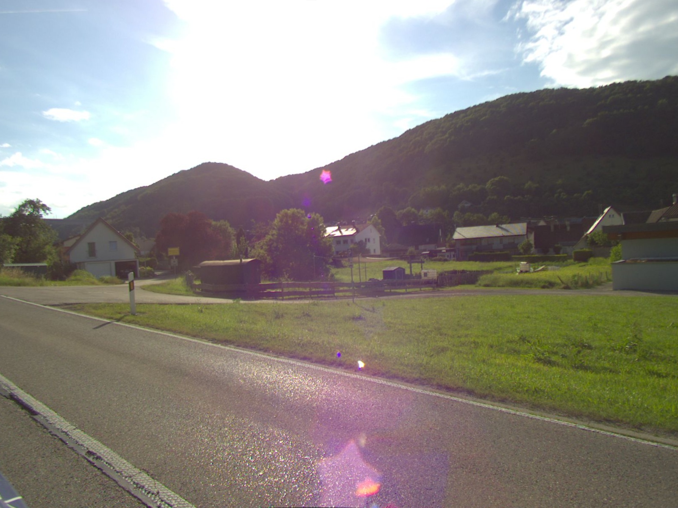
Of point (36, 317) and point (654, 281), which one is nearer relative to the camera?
point (36, 317)

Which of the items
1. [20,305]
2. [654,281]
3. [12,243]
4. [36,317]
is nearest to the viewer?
[36,317]

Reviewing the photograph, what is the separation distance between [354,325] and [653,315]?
1079cm

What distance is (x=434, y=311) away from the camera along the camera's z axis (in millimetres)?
16532

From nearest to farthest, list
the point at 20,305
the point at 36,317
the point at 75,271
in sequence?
the point at 36,317 → the point at 20,305 → the point at 75,271

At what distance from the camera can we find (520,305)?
19645mm

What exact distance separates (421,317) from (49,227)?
47566 millimetres

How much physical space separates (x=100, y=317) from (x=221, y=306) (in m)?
5.63

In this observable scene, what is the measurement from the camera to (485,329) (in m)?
11.0

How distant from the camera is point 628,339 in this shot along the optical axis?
8.97 m

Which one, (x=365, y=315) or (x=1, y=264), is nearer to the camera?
(x=365, y=315)

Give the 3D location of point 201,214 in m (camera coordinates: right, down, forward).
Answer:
(-21.71, -5.99, 65.28)

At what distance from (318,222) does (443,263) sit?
34.4 meters

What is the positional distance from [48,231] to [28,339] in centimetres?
4765

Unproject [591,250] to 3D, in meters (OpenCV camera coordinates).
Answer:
(41.00, -0.61, 71.57)

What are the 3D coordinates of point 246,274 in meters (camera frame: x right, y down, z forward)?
(-5.36, 1.14, 24.22)

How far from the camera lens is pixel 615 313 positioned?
1552 centimetres

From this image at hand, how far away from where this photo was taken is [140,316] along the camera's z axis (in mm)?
10678

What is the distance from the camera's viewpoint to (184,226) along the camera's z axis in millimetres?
64870

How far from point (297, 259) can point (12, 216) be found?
30.4 metres

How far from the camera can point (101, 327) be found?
8851 mm

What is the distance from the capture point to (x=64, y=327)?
8.82 meters

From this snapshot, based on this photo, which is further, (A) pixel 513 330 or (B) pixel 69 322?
(A) pixel 513 330
